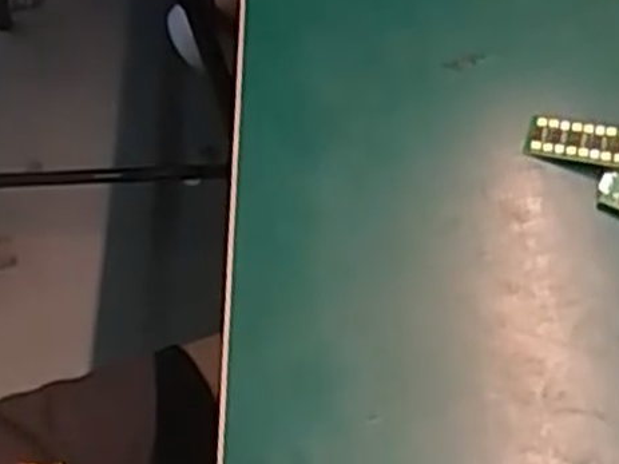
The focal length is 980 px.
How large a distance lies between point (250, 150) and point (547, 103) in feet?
0.392

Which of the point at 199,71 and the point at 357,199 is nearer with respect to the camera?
the point at 357,199

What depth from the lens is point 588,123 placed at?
1.249 ft

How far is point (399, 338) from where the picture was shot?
1.146 feet

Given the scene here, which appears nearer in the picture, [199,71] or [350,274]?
[350,274]

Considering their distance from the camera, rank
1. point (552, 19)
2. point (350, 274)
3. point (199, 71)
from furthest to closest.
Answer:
point (199, 71)
point (552, 19)
point (350, 274)

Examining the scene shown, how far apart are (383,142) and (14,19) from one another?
1.070m

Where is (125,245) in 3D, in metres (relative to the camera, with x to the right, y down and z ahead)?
(-0.215, 0.016, 1.149)

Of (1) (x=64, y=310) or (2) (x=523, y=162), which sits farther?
(1) (x=64, y=310)

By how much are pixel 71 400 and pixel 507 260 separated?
0.274 metres

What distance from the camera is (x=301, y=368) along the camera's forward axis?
34.5cm

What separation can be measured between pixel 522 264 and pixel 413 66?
0.322 ft

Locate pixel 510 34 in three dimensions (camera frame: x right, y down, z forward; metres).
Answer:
(0.084, -0.082, 0.406)

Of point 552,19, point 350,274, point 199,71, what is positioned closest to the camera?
point 350,274

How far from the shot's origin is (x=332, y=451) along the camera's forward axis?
13.07 inches

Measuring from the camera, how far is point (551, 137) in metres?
0.381

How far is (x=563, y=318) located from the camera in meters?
0.350

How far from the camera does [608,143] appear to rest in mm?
373

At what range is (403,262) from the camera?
36.5cm

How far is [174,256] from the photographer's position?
3.736 feet

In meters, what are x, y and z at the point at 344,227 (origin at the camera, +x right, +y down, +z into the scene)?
(0.013, -0.001, 0.373)

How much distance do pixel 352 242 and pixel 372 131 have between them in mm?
49

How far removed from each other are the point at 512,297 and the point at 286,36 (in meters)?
0.145
